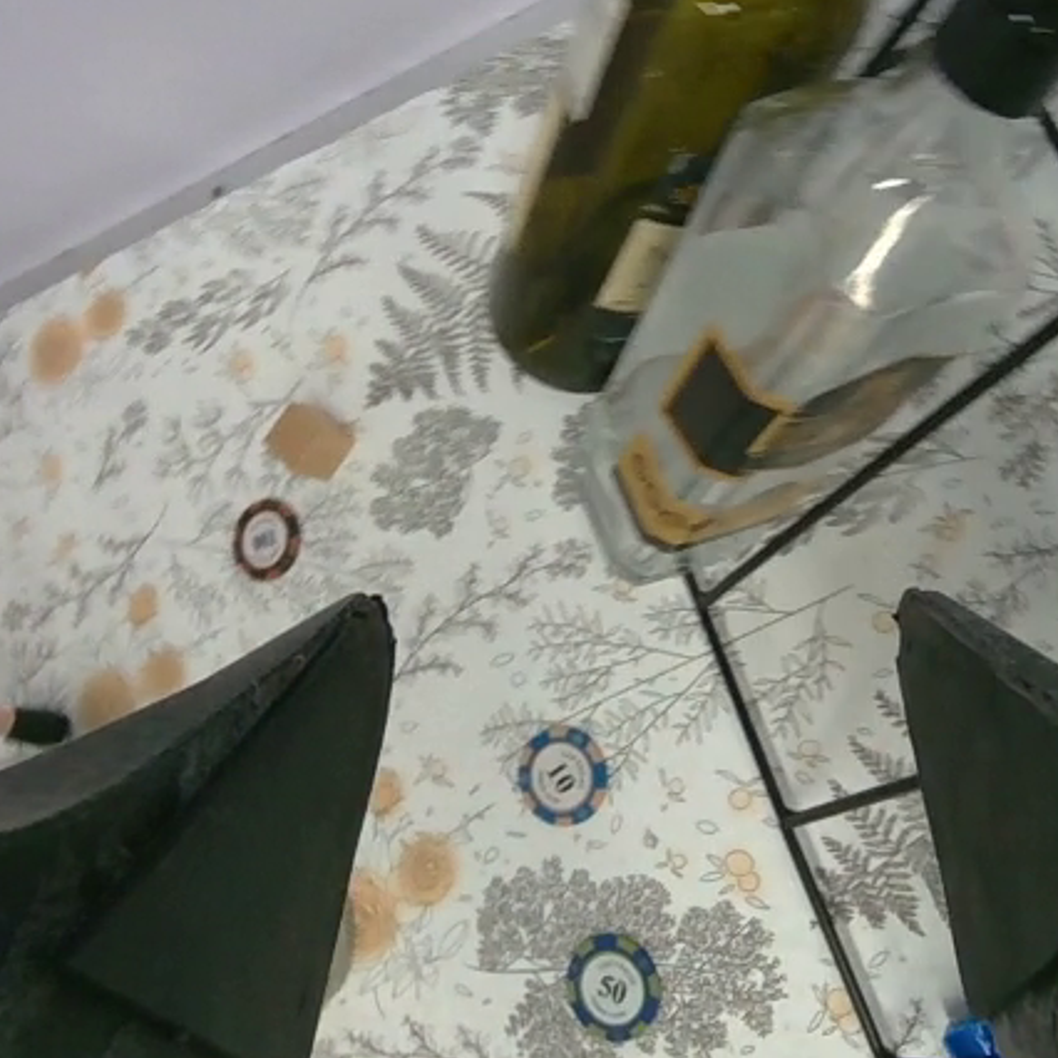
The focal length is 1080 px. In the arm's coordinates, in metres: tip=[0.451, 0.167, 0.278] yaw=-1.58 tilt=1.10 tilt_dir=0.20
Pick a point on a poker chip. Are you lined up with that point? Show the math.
Poker chip: at (612, 977)
Where the gripper would land, going straight down: (939, 659)
Offset right in the picture ≈ -0.133 m
Offset up in the picture ≈ -0.122 m
Picture right, in the arm's axes = (cos(yaw), sin(yaw)) = (cos(-1.58), sin(-1.58)) = (-0.009, -1.000)
Picture up, in the arm's axes = (-sin(yaw), cos(yaw)) = (1.000, -0.009)
Move = offset right · picture right + offset up · picture up = -0.133 · (-0.009, -1.000) + (-0.122) · (1.000, -0.009) = (-0.121, 0.134) m
New position = tip + move = (0.451, 0.167) + (-0.121, 0.134) = (0.330, 0.301) m
Length of the move = √((-0.121)² + 0.134²) = 0.181 m
Lined up (within 0.02 m)? 0.181 ≥ 0.02, so no
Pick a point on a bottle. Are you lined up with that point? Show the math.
Bottle: at (845, 274)
Where the gripper would land, going straight down: (939, 659)
Offset right in the picture ≈ 0.009 m (measured in the arm's xy plane; from this camera angle, the point appears left of the landing spot)
Offset up in the picture ≈ 0.083 m
Picture right, in the arm's axes = (cos(yaw), sin(yaw)) = (cos(-1.58), sin(-1.58)) = (-0.009, -1.000)
Picture up, in the arm's axes = (-sin(yaw), cos(yaw)) = (1.000, -0.009)
Move = offset right · picture right + offset up · picture up = 0.009 · (-0.009, -1.000) + 0.083 · (1.000, -0.009) = (0.083, -0.010) m
New position = tip + move = (0.451, 0.167) + (0.083, -0.010) = (0.534, 0.157) m
Length of the move = √(0.083² + (-0.010)²) = 0.084 m
Lined up (within 0.02 m)? 0.084 ≥ 0.02, so no
